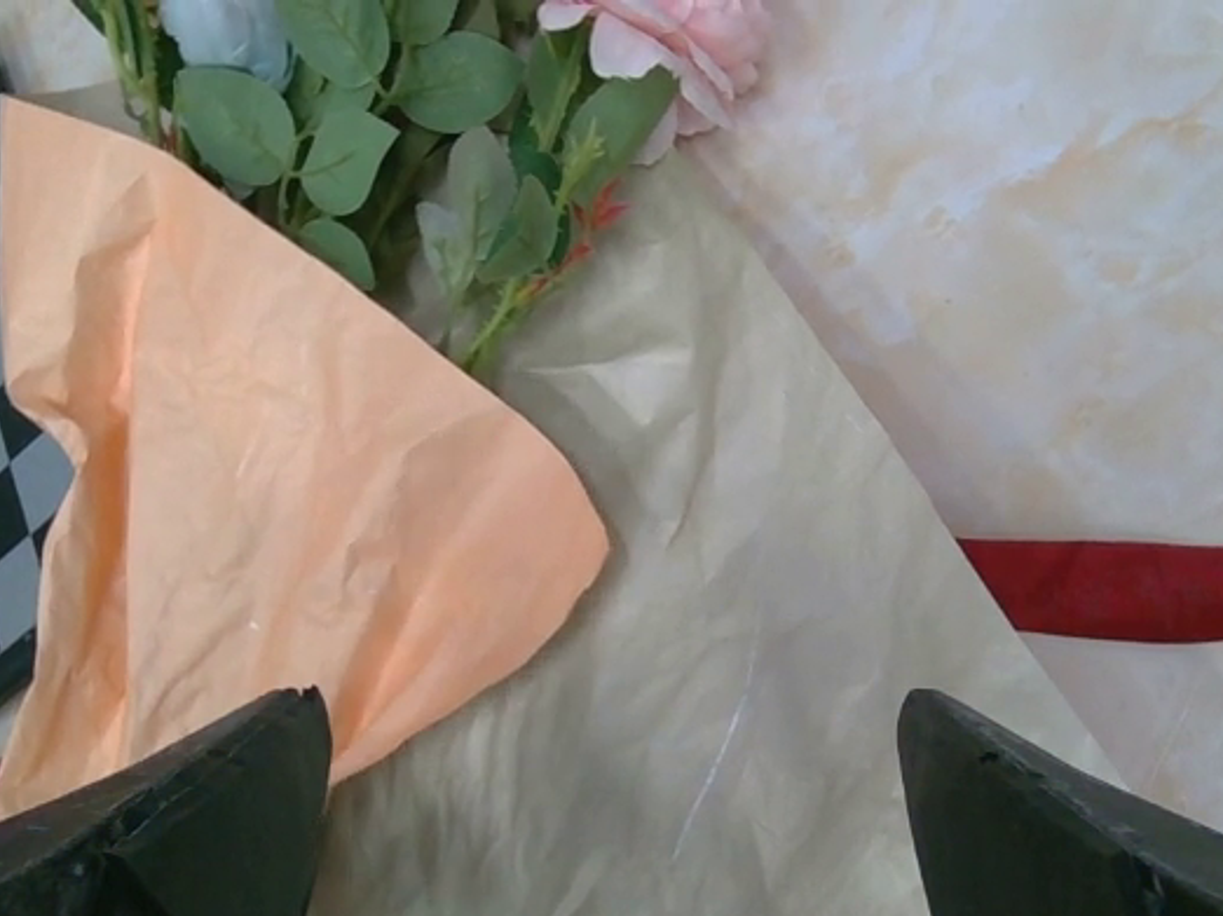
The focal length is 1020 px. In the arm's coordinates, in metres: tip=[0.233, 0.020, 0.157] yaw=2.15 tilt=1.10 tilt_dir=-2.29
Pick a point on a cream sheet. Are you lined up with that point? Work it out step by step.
Cream sheet: at (692, 797)
Spot straight below the gripper: (857, 720)
Offset right in the picture ~ -0.048 m
Offset up in the picture ~ -0.022 m
Picture right, in the arm's axes = (cos(yaw), sin(yaw)) = (cos(2.15), sin(2.15)) = (-0.547, 0.837)
Picture up, in the arm's axes = (-sin(yaw), cos(yaw)) = (-0.837, -0.547)
Move = offset right * picture right + offset up * picture up = -0.048 * (-0.547, 0.837) + (-0.022) * (-0.837, -0.547) = (0.045, -0.028) m
Target = tip + move = (0.233, 0.020) + (0.045, -0.028) = (0.278, -0.008) m
Length of the move = sqrt(0.045**2 + (-0.028)**2) = 0.053 m
Lined up (within 0.02 m)? 0.053 >= 0.02, so no
